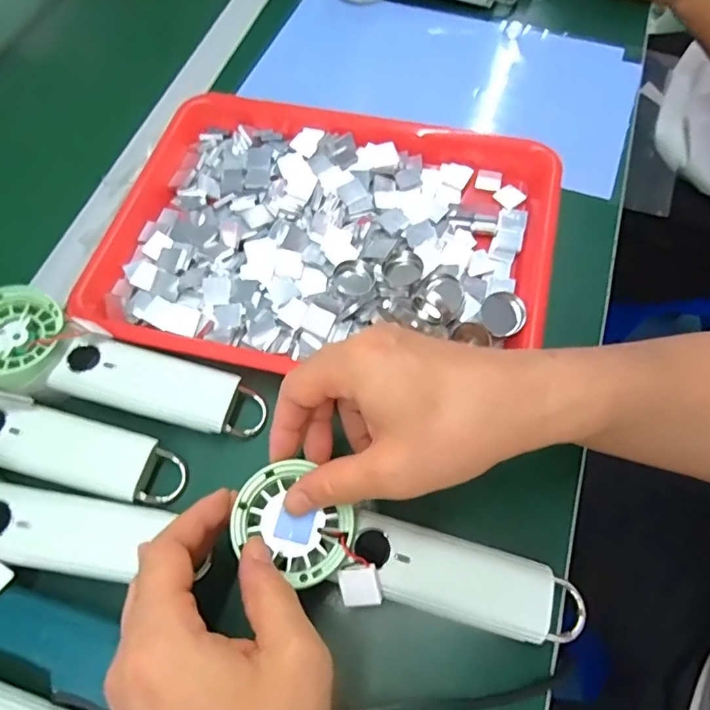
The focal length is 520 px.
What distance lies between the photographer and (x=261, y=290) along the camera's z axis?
0.381 metres

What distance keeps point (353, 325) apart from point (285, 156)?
178 millimetres

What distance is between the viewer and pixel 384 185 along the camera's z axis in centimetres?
42.7

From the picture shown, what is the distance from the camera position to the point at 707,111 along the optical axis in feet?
1.884

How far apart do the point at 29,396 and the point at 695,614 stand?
57.2cm

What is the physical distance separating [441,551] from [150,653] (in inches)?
6.08

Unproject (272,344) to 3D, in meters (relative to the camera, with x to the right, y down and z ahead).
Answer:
(-0.059, -0.008, 0.372)

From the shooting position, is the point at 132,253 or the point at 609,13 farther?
the point at 609,13

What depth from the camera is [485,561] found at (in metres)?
0.287

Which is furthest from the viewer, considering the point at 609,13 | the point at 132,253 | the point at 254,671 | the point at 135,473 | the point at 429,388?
the point at 609,13

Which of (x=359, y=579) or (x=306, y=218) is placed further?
(x=306, y=218)

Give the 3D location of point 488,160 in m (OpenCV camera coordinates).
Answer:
(0.115, -0.166, 0.446)

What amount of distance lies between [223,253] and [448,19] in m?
0.382

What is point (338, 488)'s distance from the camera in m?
0.254

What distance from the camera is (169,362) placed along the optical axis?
350 millimetres

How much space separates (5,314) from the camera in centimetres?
34.3

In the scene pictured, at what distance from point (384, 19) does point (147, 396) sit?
0.499m

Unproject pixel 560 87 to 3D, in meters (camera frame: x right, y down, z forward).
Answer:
(0.231, -0.299, 0.584)

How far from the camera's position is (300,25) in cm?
60.1

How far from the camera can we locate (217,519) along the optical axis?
259 mm

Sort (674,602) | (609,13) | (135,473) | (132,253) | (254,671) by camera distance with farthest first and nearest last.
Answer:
(609,13)
(674,602)
(132,253)
(135,473)
(254,671)

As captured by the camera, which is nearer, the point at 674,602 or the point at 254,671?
the point at 254,671

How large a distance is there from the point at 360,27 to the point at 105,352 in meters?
0.482
